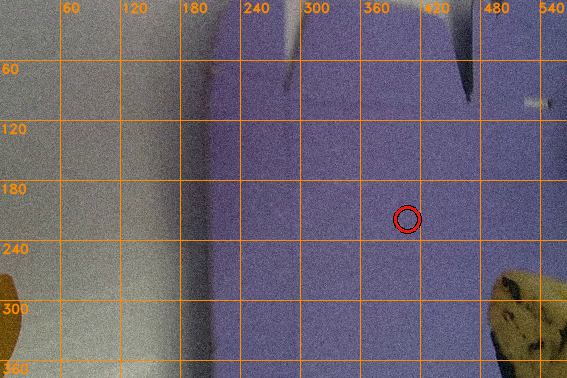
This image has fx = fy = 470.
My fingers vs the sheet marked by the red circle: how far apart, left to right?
Right by 6.2 cm.

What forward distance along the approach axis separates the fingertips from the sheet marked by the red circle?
8.7 cm.

